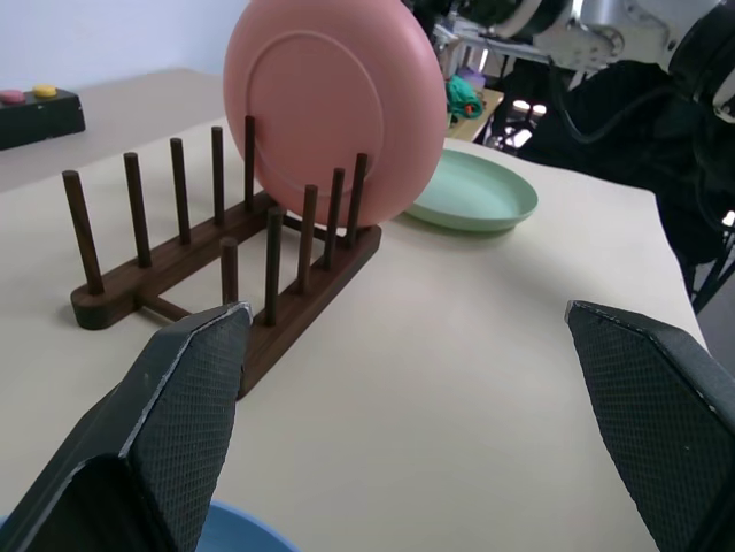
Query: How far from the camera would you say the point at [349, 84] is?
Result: 28.1 cm, roughly.
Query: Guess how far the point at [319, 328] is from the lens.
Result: Roughly 29.0 cm from the viewpoint.
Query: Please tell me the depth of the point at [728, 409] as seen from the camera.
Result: It's 6.0 cm away.
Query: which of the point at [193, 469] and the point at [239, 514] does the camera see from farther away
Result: Probably the point at [239, 514].
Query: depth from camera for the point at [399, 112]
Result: 28.1 cm from the camera.
